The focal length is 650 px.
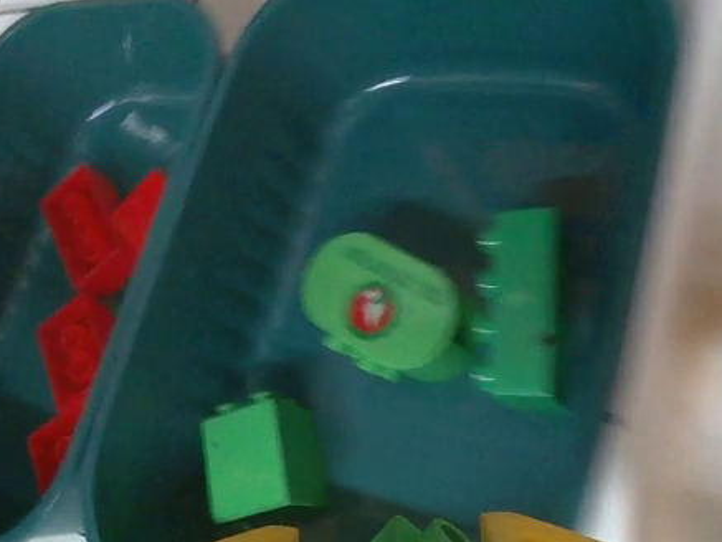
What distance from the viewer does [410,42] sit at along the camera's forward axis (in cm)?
27.5

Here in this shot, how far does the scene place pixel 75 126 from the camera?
1.228 ft

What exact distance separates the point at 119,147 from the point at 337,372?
0.640 feet

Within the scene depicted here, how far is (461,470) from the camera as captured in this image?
0.230m

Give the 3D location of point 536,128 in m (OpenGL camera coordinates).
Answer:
(0.070, 0.057, -0.264)

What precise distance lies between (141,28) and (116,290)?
125mm

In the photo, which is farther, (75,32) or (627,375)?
(75,32)

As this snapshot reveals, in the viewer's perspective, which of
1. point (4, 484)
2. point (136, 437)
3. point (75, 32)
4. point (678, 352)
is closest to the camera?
point (678, 352)

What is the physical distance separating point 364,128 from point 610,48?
0.109 m

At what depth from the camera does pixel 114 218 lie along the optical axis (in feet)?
0.997

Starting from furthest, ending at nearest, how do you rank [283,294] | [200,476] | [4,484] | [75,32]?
1. [75,32]
2. [4,484]
3. [283,294]
4. [200,476]

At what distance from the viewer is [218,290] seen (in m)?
0.261

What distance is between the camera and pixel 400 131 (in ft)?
0.952

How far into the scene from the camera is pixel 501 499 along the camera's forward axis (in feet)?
0.723

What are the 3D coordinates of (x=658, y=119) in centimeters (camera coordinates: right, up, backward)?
(8.2, 4.1, -18.0)

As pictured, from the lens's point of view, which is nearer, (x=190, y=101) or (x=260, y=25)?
(x=260, y=25)

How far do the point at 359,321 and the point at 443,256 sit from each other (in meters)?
0.052

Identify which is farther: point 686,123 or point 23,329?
point 23,329

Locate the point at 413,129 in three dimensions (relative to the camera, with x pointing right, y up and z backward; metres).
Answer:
(0.023, 0.061, -0.288)

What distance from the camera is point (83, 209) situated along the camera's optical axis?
13.01 inches

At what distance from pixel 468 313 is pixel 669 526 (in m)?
0.092

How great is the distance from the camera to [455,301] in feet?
0.716

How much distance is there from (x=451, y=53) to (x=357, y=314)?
120mm
